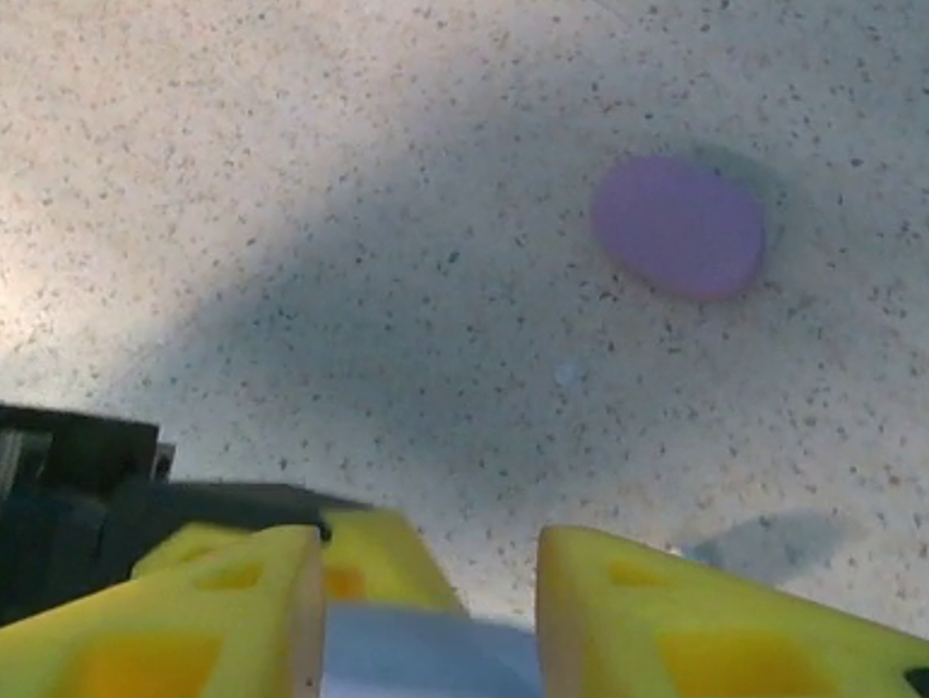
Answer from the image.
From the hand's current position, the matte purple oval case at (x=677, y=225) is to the right.
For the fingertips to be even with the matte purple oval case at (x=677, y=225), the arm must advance 213 mm.
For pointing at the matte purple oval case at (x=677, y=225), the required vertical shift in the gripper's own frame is down.
